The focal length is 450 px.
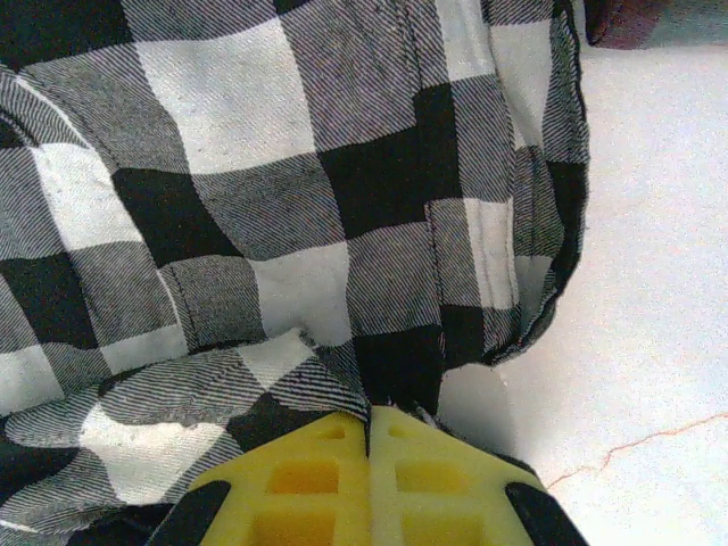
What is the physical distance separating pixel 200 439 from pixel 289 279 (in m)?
0.061

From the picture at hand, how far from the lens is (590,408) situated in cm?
19.1

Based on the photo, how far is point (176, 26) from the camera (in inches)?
4.67

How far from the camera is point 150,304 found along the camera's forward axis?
18.0 centimetres

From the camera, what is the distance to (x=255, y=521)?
0.060 m

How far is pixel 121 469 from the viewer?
0.158m

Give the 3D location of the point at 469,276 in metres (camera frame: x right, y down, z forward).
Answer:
(0.037, 0.001, 0.154)

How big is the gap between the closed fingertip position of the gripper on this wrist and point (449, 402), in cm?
10.9

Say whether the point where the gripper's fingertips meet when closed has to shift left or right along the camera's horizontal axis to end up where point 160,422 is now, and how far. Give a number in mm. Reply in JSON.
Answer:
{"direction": "left", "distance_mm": 68}

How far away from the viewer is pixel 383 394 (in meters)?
0.170

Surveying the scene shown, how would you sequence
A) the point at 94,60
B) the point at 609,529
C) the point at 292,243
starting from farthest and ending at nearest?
1. the point at 609,529
2. the point at 292,243
3. the point at 94,60

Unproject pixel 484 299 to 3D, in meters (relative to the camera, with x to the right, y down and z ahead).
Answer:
(0.042, 0.009, 0.155)

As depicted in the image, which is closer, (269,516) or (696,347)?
(269,516)

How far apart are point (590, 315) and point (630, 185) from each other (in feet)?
0.168

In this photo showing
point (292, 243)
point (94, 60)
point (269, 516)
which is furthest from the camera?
point (292, 243)

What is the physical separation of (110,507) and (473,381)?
0.489ft

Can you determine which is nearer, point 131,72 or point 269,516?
point 269,516

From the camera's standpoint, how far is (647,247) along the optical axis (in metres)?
0.161

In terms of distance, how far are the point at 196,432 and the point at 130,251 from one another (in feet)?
0.245

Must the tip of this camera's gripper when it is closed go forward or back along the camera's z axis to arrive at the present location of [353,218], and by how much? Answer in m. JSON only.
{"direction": "forward", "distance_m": 0.057}

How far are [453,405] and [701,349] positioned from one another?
101 mm

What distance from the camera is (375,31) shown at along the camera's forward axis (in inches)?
4.74

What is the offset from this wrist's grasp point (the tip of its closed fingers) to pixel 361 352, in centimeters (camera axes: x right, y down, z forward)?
(-0.2, -0.4, 7.4)

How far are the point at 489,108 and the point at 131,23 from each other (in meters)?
0.100

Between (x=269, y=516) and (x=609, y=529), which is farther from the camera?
(x=609, y=529)

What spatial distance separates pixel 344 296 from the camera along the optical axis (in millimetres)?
163

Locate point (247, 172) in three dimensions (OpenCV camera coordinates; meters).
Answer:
(-0.035, -0.031, 0.138)
